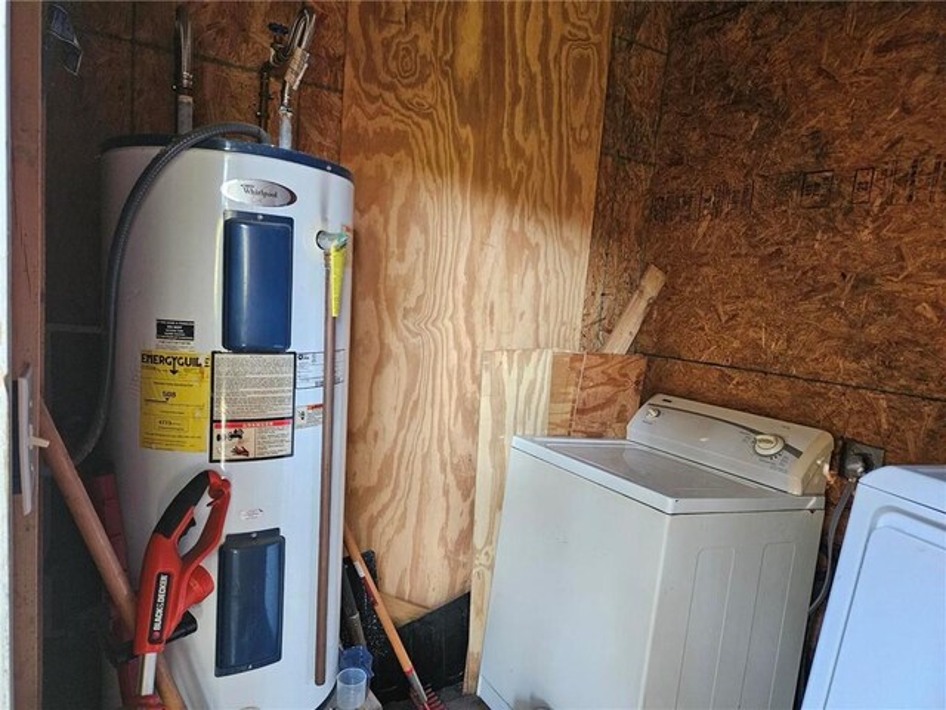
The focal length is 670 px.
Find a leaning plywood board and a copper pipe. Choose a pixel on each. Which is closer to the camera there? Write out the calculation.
Leaning plywood board: pixel (535, 414), depth ≈ 185.9 cm
Copper pipe: pixel (324, 491), depth ≈ 134.6 cm
Depths: 134.6 < 185.9
Closer: copper pipe
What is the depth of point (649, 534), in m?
1.34
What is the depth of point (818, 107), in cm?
160.7
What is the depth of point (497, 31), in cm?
172.6
